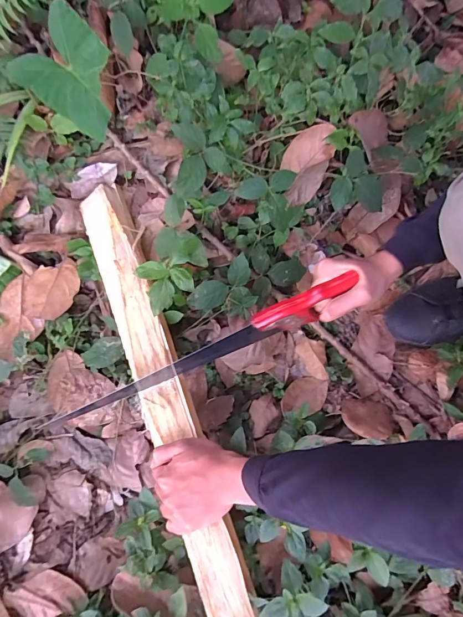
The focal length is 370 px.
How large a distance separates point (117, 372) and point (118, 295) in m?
0.123

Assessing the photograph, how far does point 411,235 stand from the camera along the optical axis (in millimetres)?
447

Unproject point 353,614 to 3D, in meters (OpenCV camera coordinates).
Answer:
(0.143, 0.359, 0.432)

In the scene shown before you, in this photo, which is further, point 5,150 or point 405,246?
point 5,150

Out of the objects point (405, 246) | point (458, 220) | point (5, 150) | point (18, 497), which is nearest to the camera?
point (458, 220)

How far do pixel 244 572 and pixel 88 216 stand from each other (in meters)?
0.569

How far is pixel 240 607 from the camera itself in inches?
16.51

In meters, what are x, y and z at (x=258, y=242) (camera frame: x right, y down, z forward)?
(0.044, -0.109, 0.609)

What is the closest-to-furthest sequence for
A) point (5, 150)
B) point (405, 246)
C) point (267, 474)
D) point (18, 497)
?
point (267, 474), point (405, 246), point (18, 497), point (5, 150)

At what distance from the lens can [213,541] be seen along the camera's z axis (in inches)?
17.56

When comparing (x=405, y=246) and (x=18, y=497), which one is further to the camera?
(x=18, y=497)

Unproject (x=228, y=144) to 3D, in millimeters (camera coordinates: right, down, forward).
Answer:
(-5, -249, 560)

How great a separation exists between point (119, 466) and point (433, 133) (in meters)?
0.677

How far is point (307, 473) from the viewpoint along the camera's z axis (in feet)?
1.049

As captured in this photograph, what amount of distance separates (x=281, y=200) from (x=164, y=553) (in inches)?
18.98

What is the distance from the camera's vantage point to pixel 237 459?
1.387 feet

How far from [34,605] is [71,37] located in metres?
0.718

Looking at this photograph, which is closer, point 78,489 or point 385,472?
point 385,472

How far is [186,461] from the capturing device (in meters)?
0.451

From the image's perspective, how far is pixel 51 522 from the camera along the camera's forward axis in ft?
1.770

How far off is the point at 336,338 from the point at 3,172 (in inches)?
24.04

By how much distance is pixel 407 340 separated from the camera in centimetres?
58.3

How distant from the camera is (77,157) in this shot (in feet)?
2.003
